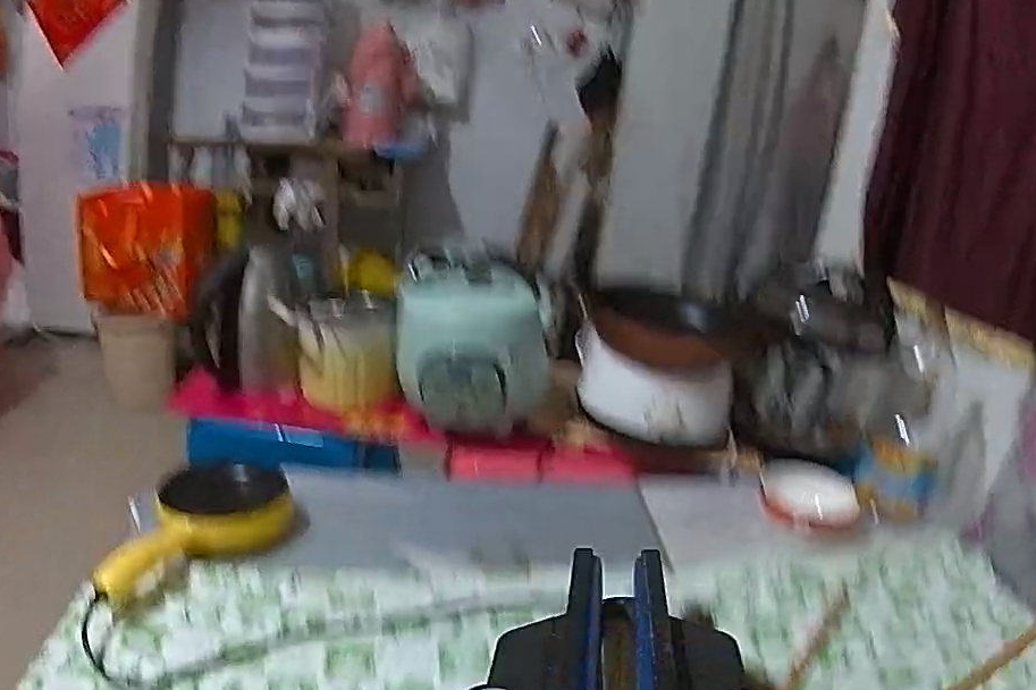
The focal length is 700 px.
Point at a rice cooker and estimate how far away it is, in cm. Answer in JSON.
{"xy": [472, 363], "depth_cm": 87.3}
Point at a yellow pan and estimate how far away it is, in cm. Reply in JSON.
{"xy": [219, 506], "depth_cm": 61.9}
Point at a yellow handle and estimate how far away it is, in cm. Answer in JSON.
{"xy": [118, 573], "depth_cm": 46.7}
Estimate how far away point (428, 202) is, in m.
2.337
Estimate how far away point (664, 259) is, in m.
2.375
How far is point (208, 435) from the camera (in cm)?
89.0
